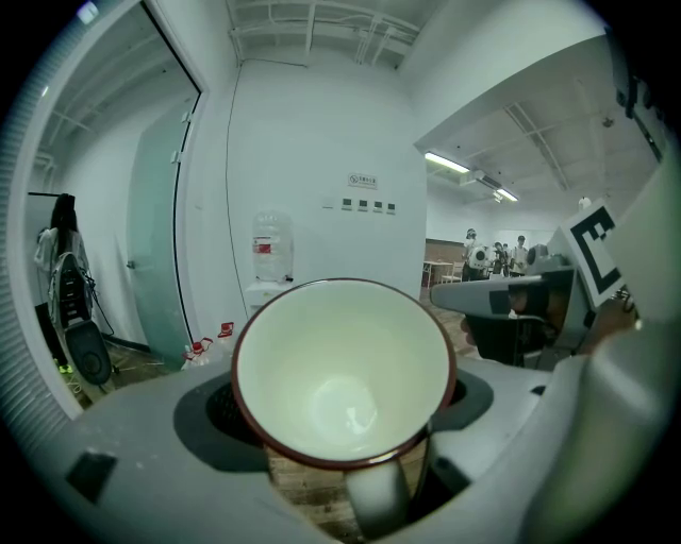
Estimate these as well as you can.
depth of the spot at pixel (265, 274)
97.8 centimeters

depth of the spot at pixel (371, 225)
132.2 centimeters

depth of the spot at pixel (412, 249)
144.7 centimeters

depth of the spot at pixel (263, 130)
97.8 centimeters

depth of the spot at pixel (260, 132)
97.5 centimeters

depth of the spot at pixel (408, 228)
140.2 centimeters

